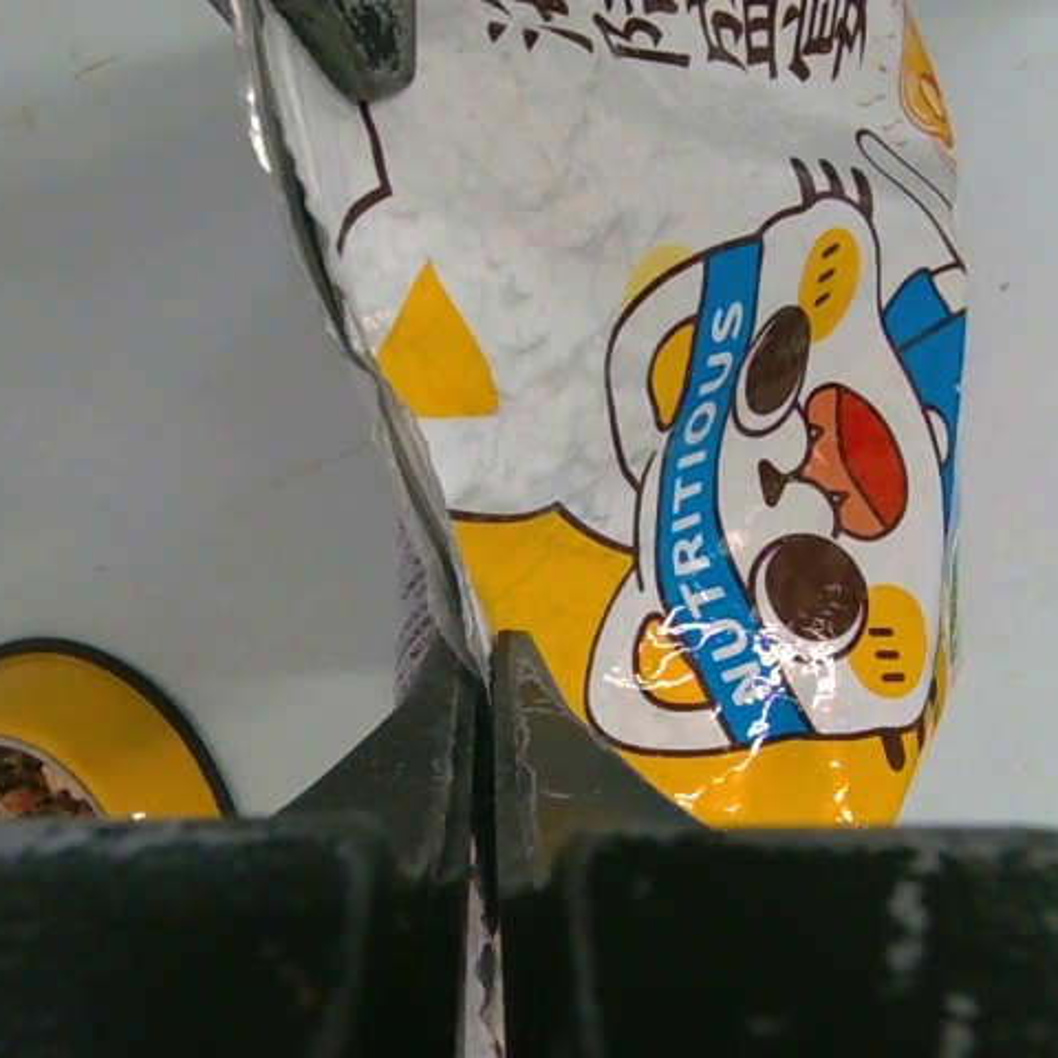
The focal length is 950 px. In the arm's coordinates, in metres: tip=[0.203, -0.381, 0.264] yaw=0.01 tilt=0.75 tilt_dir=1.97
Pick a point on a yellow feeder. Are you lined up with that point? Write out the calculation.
Yellow feeder: at (47, 699)
Where the gripper would land if lowered vertically: (699, 456)
Offset right in the image ≈ -0.324 m
Offset up in the image ≈ -0.137 m
Image right, in the arm's axes = (cos(yaw), sin(yaw)) = (cos(0.01), sin(0.01)) = (1.000, 0.010)
Image up, in the arm's axes = (-sin(yaw), cos(yaw)) = (-0.010, 1.000)
Move = offset right × image right + offset up × image up = -0.324 × (1.000, 0.010) + (-0.137) × (-0.010, 1.000) = (-0.323, -0.140) m
Target = tip + move = (0.203, -0.381) + (-0.323, -0.140) = (-0.120, -0.521) m
Length of the move = √((-0.323)² + (-0.140)²) = 0.352 m
Lined up (within 0.02 m)? 0.352 ≥ 0.02, so no
